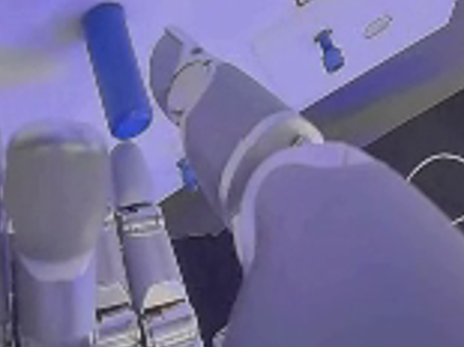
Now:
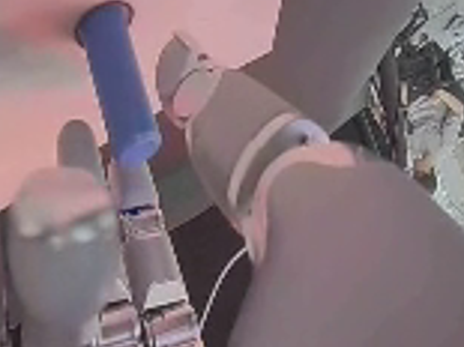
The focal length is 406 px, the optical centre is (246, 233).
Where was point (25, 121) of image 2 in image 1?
[320, 68]
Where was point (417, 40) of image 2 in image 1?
out of view
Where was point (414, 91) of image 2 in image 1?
out of view
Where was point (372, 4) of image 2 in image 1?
out of view
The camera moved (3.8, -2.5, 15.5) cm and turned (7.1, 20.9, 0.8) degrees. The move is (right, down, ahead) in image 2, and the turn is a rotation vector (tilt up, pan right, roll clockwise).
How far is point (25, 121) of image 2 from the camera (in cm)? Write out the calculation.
Match in image 1: (320, 68)
Lens distortion: too large to triangulate
Depth ≈ 15.8 cm
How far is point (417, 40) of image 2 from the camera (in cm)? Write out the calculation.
Match in image 1: out of view, so can't triangulate
Depth ≈ 260.3 cm
